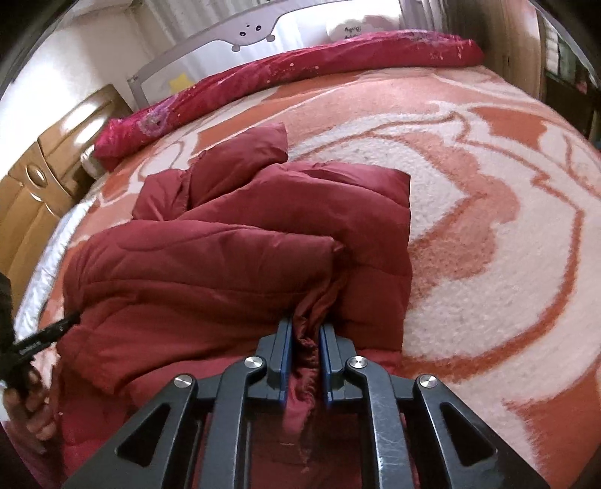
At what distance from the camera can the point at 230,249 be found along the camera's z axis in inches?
4.48

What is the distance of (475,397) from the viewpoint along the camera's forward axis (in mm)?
93

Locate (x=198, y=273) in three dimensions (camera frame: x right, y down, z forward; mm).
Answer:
(-56, 8, 114)

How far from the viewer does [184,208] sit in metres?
0.232

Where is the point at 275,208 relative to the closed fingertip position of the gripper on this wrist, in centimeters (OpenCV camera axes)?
(-1.7, -6.4, 0.1)

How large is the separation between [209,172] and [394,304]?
23.2 cm

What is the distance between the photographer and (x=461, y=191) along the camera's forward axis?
0.187 metres

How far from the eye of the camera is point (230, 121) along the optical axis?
50.7 centimetres

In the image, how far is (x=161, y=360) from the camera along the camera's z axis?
10.0cm

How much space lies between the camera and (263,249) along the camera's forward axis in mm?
111

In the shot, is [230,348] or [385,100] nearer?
[230,348]

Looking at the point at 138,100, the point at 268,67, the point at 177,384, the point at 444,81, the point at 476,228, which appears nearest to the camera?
the point at 177,384

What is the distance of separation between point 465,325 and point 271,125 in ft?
0.981

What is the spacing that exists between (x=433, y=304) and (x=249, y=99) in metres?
0.752

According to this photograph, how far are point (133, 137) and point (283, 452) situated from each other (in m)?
1.154

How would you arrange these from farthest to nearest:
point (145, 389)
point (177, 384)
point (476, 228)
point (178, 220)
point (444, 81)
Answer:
1. point (444, 81)
2. point (476, 228)
3. point (178, 220)
4. point (145, 389)
5. point (177, 384)

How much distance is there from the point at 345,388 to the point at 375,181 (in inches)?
4.86

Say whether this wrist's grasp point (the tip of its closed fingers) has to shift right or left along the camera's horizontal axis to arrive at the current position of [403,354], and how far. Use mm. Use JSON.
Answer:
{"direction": "right", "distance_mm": 62}

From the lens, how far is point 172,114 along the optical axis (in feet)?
2.207

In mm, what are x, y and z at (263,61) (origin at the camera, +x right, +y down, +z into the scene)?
(-148, -708, 600)

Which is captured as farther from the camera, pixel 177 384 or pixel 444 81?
pixel 444 81

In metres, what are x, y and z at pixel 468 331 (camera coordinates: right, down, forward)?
(0.110, 0.049, 0.120)

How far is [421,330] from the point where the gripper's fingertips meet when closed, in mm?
77

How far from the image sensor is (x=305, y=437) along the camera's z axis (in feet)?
0.261

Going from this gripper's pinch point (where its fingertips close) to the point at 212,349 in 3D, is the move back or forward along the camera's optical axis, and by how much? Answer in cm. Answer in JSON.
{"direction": "back", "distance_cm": 2.2}

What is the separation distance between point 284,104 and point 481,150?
0.438 meters

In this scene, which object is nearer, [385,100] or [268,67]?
[385,100]
